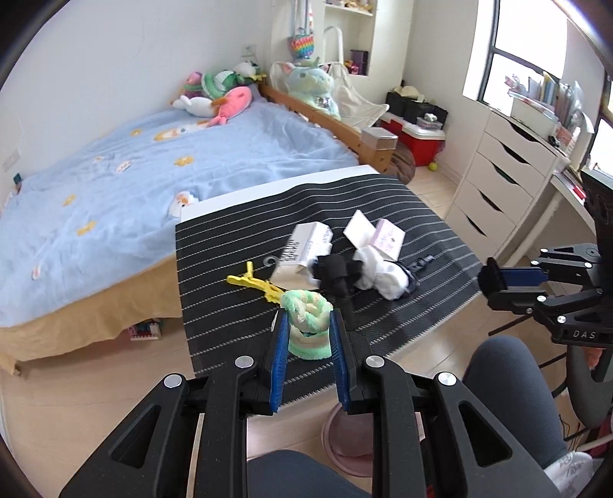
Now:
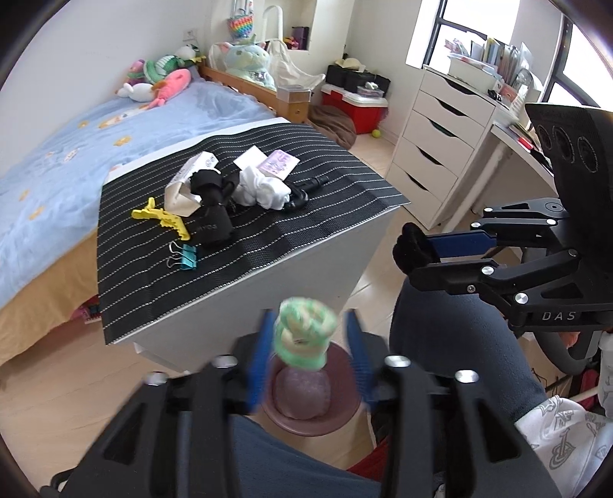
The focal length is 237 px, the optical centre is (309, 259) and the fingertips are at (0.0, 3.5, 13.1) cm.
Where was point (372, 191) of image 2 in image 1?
[467, 271]
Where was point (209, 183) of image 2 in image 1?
[340, 275]
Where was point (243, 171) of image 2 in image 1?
[361, 252]
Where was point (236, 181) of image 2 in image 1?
[360, 268]
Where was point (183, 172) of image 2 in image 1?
[301, 250]
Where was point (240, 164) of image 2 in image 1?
[352, 238]
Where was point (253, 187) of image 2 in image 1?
[373, 273]
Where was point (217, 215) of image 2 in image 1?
[345, 309]
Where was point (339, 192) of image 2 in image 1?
[440, 273]
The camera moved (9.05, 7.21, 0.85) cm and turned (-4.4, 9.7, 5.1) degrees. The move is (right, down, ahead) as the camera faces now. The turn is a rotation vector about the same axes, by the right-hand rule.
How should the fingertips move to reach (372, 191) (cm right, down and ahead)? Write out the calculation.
In image 1: (467, 271)
Lens distortion: too large to triangulate
Depth by eye ≈ 31.9 cm
Right of the camera ≈ 9.0 cm
Down from the camera ≈ -9.8 cm
From the fingertips = (right, down, depth) - fingertips = (9.0, -9.8, 31.9) - (0.0, 3.5, 13.1) = (9.0, -13.3, 18.8) cm
Between the fingers? no
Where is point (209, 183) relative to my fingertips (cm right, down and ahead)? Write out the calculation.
In image 1: (340, 275)
Lens distortion: too large to triangulate
Depth by eye ≈ 21.0 cm
Right of the camera ≈ -9.8 cm
Down from the camera ≈ -7.5 cm
From the fingertips = (right, down, depth) - fingertips = (-9.8, -7.5, 21.0) - (0.0, 3.5, 13.1) = (-9.8, -11.0, 7.9) cm
Between the fingers? no
